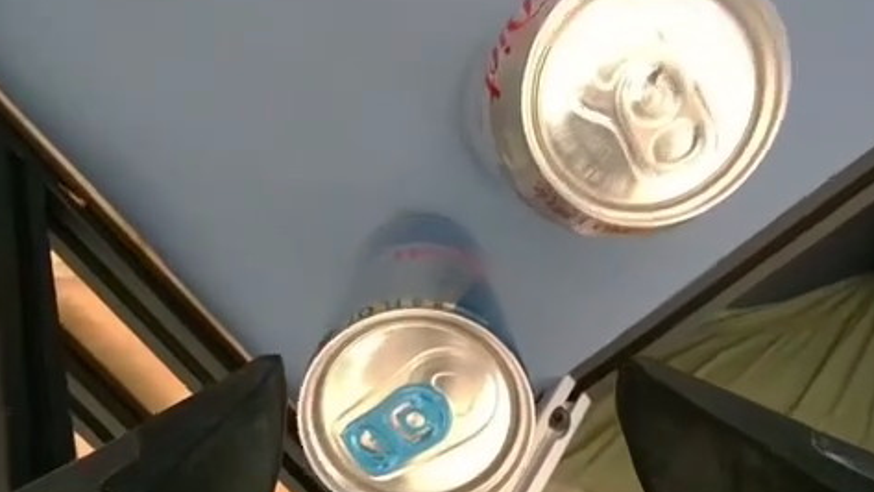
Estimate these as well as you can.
(1) Project the fingertip-to-black frame rail located at (4,259) vector onto the approach axis: how long is it in cm?
Solution: 7.5 cm
(2) quick check: the black frame rail located at (4,259) left or right of the tool tip
Solution: left
